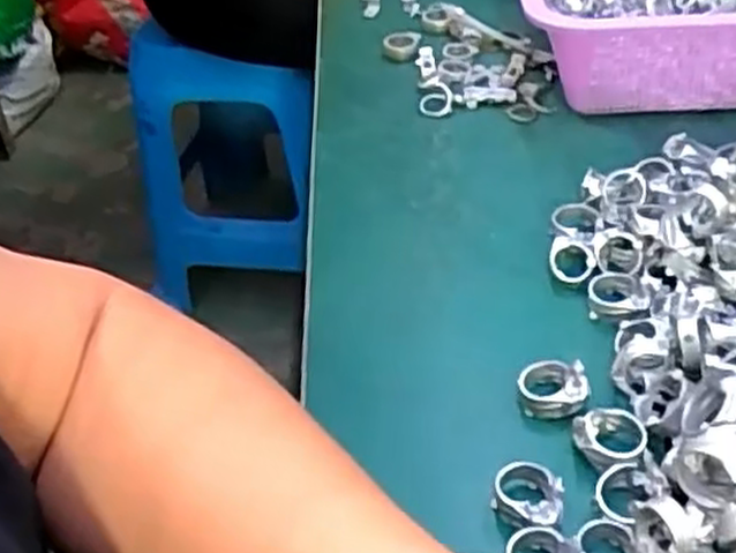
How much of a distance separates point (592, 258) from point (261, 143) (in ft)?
4.25

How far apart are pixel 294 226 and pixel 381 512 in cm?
110.5

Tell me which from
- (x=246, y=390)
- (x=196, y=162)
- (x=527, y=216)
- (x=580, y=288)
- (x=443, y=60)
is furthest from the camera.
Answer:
(x=196, y=162)

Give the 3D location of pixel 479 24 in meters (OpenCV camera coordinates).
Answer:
(0.083, -0.188, 0.641)

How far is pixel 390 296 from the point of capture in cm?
44.1

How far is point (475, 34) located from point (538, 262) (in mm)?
255

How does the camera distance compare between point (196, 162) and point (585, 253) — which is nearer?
point (585, 253)

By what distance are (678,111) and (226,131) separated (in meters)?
1.18

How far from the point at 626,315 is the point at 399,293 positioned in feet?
0.36

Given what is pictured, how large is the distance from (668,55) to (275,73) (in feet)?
2.39

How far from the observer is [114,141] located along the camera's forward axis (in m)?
2.07

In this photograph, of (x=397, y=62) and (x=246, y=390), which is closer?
(x=246, y=390)

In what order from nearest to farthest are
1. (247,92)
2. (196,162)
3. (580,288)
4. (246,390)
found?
(246,390) → (580,288) → (247,92) → (196,162)

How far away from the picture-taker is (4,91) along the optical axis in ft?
6.25

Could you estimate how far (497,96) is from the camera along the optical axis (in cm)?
57.8

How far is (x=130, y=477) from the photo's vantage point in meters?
0.29

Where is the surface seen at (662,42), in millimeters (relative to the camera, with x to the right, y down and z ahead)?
(189, -150, 542)

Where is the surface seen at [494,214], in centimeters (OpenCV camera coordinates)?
(7.1, -3.5, 48.9)

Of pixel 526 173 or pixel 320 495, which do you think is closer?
pixel 320 495

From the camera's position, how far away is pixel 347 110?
0.58 meters

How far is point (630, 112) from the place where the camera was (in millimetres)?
550

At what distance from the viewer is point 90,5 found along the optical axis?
2077 millimetres

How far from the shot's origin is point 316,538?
0.860ft
